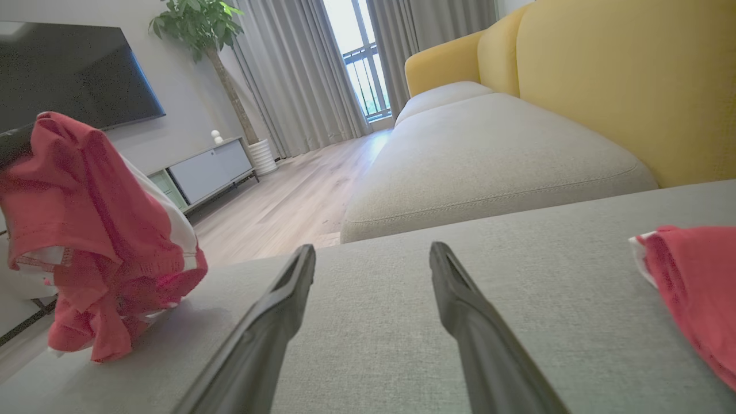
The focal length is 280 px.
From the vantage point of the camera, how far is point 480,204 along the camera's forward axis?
480mm

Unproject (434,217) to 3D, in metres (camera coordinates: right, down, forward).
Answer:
(0.118, -0.023, 0.505)

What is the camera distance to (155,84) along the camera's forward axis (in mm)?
2434

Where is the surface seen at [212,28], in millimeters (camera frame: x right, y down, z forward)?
(-1496, -1936, 2642)

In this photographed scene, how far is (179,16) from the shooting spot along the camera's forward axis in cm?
248.6

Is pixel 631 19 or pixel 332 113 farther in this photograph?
pixel 332 113

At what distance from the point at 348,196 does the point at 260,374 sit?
5.578 feet

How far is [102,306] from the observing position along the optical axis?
25.3cm

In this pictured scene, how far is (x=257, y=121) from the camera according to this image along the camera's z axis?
3.494 metres

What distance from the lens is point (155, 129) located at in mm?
2377

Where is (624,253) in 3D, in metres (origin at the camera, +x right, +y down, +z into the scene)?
(0.208, 0.019, 0.224)

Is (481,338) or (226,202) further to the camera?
(226,202)

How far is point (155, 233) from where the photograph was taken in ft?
0.829

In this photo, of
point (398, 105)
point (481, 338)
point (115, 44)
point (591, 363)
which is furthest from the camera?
point (398, 105)

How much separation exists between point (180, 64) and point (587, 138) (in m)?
3.439

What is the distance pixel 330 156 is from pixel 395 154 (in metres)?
2.385

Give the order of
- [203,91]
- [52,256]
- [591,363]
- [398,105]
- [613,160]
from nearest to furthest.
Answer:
[591,363]
[52,256]
[613,160]
[203,91]
[398,105]

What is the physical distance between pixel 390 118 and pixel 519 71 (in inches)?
94.67

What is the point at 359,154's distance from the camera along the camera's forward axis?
2665mm

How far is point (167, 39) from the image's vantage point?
2590 mm

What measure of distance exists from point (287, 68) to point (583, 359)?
396.9 centimetres

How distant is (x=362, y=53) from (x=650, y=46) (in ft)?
11.303

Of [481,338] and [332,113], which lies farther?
[332,113]
